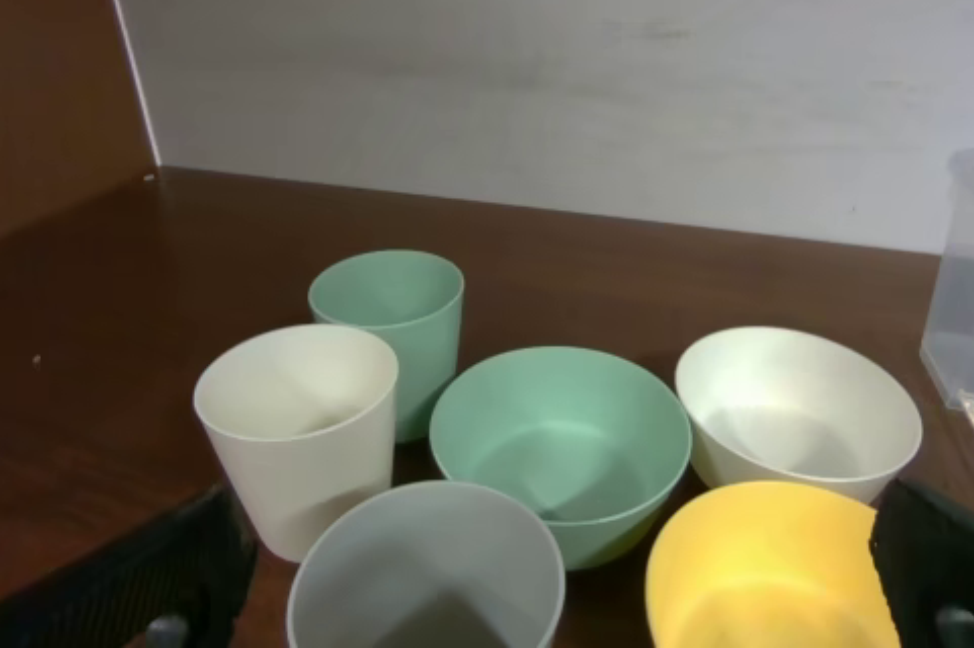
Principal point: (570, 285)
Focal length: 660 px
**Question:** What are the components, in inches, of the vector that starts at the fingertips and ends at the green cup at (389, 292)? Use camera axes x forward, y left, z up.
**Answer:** 10.9, 4.0, 1.2

